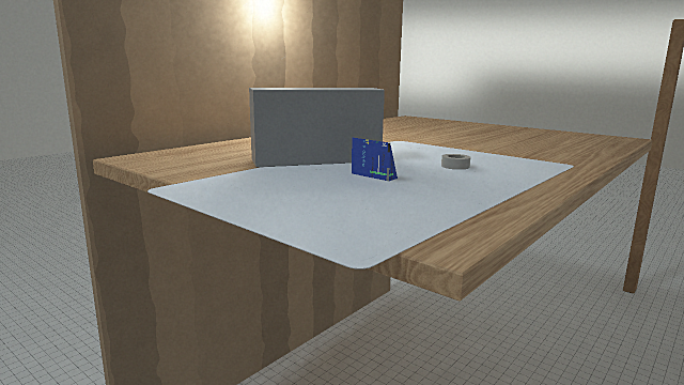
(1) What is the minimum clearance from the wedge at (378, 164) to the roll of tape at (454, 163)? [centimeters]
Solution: 12.9 centimeters
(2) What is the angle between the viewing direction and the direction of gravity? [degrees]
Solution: 75°
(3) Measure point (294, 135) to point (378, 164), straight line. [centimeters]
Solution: 17.6 centimeters
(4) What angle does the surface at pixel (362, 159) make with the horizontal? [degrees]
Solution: 90°
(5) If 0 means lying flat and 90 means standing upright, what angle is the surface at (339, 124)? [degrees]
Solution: 90°
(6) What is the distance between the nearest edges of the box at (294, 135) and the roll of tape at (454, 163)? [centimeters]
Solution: 11.2 centimeters
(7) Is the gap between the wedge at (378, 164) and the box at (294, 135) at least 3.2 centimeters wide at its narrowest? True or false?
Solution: true
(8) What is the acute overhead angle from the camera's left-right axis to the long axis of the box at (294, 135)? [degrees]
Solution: 16°
